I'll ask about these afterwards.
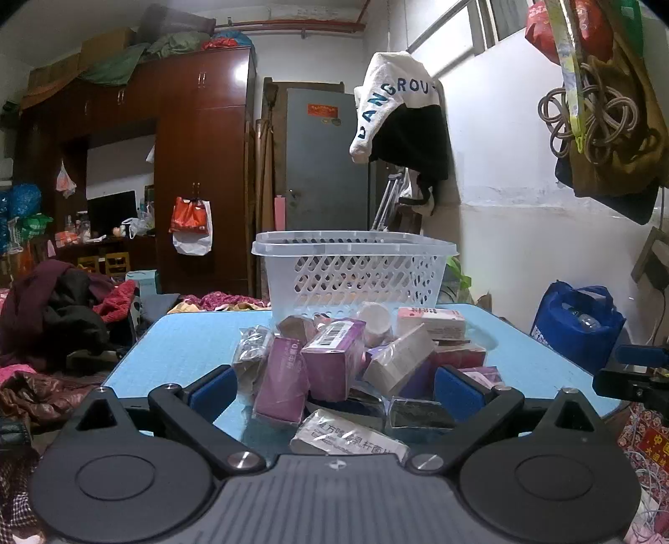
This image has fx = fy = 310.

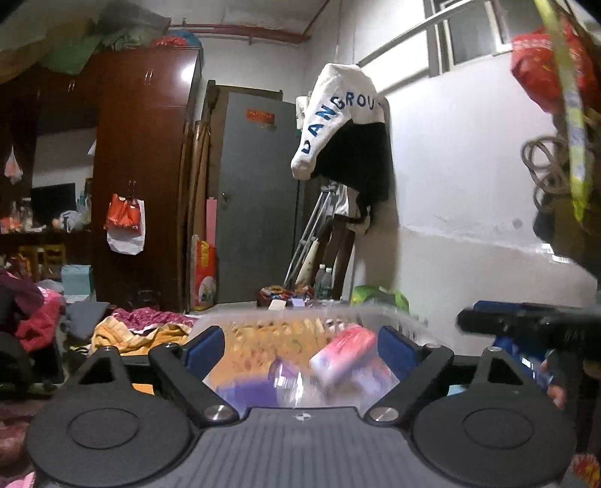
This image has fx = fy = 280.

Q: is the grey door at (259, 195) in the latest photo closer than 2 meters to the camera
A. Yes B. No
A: B
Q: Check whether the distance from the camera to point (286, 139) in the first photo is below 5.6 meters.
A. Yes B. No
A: A
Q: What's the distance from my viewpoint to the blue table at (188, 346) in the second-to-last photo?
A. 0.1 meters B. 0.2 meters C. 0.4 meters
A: C
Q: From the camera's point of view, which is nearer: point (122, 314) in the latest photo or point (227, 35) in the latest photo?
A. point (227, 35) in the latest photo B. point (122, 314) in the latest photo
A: B
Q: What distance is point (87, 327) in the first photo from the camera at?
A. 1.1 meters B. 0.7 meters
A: B
